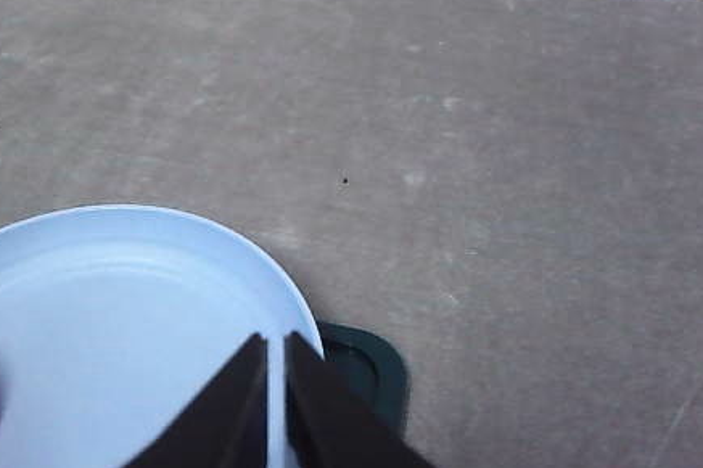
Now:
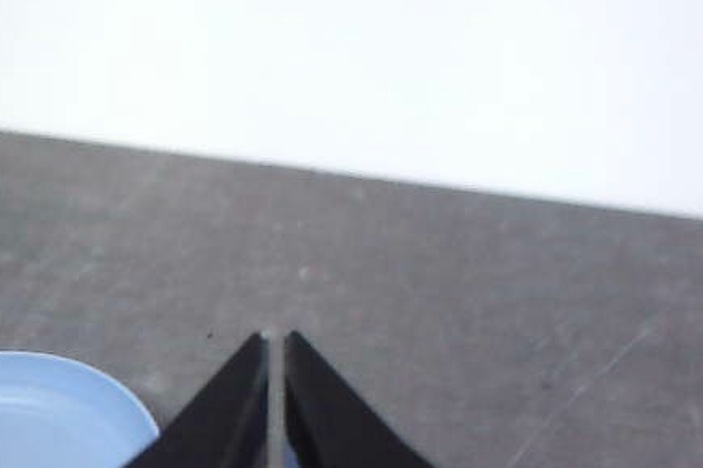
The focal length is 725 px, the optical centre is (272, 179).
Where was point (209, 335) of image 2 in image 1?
[345, 179]
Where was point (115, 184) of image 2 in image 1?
[219, 0]
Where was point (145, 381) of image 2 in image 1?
[277, 235]
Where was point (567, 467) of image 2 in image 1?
out of view
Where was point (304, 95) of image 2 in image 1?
out of view
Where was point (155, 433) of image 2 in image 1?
[301, 305]
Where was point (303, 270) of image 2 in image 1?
[449, 100]
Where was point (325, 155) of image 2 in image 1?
out of view
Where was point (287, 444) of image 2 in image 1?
on the gripper
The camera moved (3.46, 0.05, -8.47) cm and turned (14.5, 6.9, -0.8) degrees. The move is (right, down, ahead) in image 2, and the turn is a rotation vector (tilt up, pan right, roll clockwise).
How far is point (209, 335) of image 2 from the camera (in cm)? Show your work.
Same point in image 1: (345, 179)
Lens distortion: small
Corrected for the turn = (345, 179) rotated by (-14.5, -6.9, 0.8) degrees = (257, 367)
Parallax in x = 257 − 209 = 48 px
Pixels from centre = 257 − 272 = -15 px
Depth = (focal length × move right − pixels from centre × move ahead) / parallax = (725 × 3.46 − (-15) × (-8.47)) / 48 = (2508.5 − 127.05) / 48 = 2381.45 / 48 = 49.6 cm
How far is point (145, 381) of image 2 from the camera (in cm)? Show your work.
Same point in image 1: (277, 235)
Lens distortion: small
Corrected for the turn = (277, 235) rotated by (-14.5, -6.9, 0.8) degrees = (185, 428)
Parallax in y = 428 − 381 = 47 px
Pixels from centre = 428 − 179 = 249 px
Depth = (focal length × move down − pixels from centre × move ahead) / parallax = (725 × 0.05 − 249 × (-8.47)) / 47 = (36.25 − (-2109.03)) / 47 = 2145.28 / 47 = 45.6 cm
